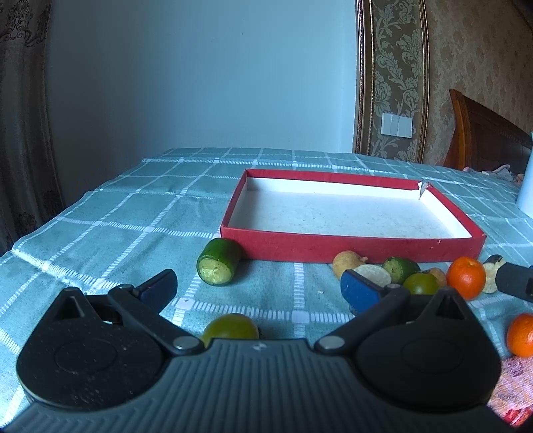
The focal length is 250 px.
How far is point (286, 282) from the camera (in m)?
0.207
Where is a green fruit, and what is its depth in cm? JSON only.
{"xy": [234, 325], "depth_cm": 12.7}
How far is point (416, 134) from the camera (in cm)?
88.8
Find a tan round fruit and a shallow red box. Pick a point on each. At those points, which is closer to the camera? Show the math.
Tan round fruit: at (345, 260), depth ≈ 19.8 cm
Shallow red box: at (282, 215), depth ≈ 31.3 cm
Depths: 19.8 < 31.3
Closer: tan round fruit
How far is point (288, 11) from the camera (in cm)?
68.5
